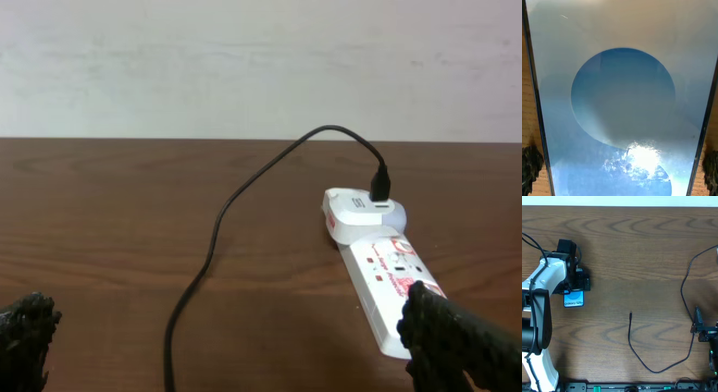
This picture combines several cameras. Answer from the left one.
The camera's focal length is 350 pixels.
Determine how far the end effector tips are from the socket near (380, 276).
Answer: Approximately 232mm.
